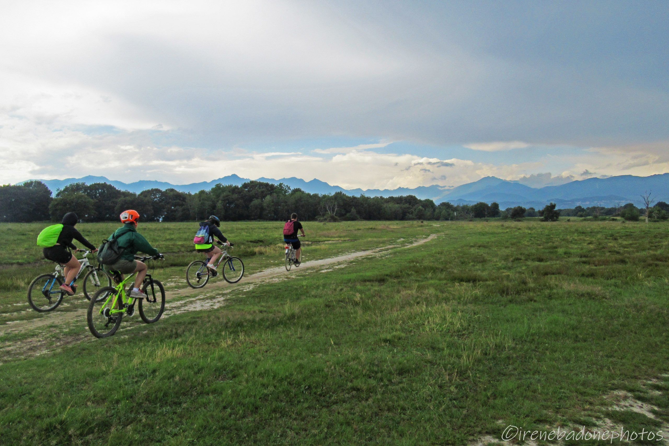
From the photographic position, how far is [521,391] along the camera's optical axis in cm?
538

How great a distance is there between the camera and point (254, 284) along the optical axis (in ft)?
48.0

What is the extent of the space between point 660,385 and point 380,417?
186 inches

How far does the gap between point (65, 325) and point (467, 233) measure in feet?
185

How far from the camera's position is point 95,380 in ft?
17.4

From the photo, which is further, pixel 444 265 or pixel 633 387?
pixel 444 265

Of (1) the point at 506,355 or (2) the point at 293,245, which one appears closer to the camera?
(1) the point at 506,355

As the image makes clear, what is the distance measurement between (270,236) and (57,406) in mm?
38945

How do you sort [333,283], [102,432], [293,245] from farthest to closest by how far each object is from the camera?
[293,245]
[333,283]
[102,432]

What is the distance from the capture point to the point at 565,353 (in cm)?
679

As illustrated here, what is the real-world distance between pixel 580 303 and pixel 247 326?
32.4 ft

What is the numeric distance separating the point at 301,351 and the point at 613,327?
24.9ft

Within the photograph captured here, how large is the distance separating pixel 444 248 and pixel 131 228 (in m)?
25.6

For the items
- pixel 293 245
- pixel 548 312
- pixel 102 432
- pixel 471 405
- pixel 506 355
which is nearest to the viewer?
pixel 102 432

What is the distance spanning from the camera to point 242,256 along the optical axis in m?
24.9

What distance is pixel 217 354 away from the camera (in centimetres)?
635

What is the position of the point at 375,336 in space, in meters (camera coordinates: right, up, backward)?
(0.95, -2.60, -7.87)

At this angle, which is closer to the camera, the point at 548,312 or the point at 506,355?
the point at 506,355

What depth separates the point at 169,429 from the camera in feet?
14.3

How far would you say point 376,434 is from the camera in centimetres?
438

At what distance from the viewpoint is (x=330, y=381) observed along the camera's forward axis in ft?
18.2

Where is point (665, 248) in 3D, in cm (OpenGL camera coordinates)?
(2424, -184, -2506)

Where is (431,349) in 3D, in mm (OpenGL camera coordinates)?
(2014, -2617, -7086)
